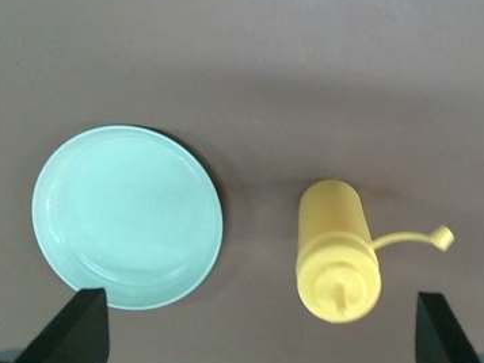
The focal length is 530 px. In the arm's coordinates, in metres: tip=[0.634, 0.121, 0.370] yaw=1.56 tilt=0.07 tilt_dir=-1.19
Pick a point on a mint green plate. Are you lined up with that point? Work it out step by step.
Mint green plate: at (128, 214)
Where the gripper would land: (309, 121)
Error right in the image ≈ -0.192 m
Error up in the image ≈ -0.098 m
Image right, in the arm's axes = (cos(yaw), sin(yaw)) = (cos(1.56), sin(1.56)) = (0.011, 1.000)
Image up, in the arm's axes = (-sin(yaw), cos(yaw)) = (-1.000, 0.011)
Move = error right × image right + error up × image up = -0.192 × (0.011, 1.000) + (-0.098) × (-1.000, 0.011) = (0.096, -0.193) m
Goal = tip + move = (0.634, 0.121) + (0.096, -0.193) = (0.730, -0.072) m
Distance to move = √(0.096² + (-0.193)²) = 0.216 m
Lined up (within 0.02 m)? 0.216 ≥ 0.02, so no
